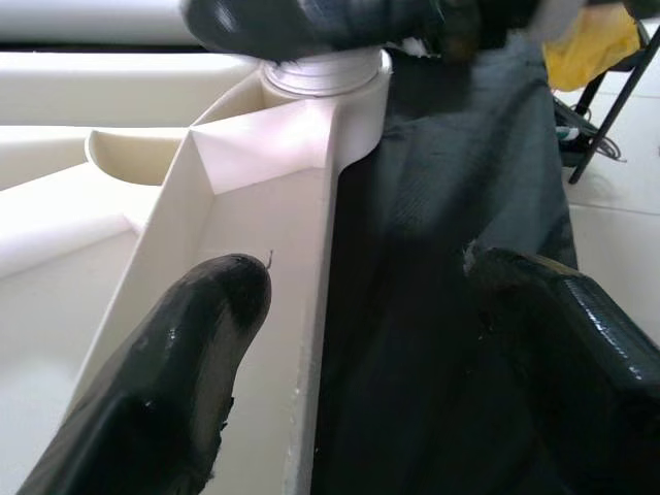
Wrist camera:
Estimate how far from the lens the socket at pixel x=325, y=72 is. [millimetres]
185 millimetres
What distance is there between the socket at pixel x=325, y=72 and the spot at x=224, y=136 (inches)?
2.1 inches
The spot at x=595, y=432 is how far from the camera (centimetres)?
6.3 centimetres
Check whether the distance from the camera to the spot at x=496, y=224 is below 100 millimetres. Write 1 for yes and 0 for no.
0
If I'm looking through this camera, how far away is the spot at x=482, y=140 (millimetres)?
222 millimetres
